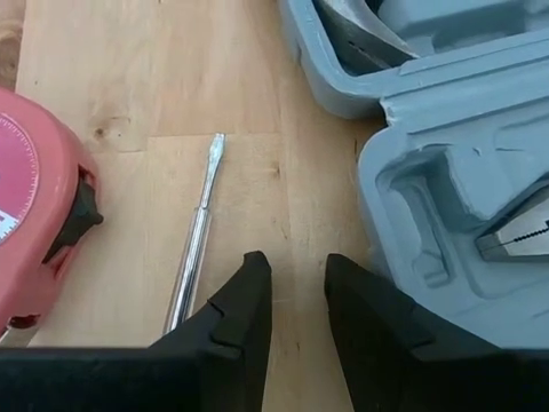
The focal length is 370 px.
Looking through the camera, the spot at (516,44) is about 4 inches away.
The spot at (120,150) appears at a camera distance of 5 inches.
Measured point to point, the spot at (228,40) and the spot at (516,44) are 4 inches apart.
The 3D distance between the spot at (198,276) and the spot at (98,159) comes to 2 inches.
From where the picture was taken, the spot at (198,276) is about 4 inches away.
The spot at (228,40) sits 5 inches from the camera.
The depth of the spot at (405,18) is 5 inches.
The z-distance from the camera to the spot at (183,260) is 4 inches.
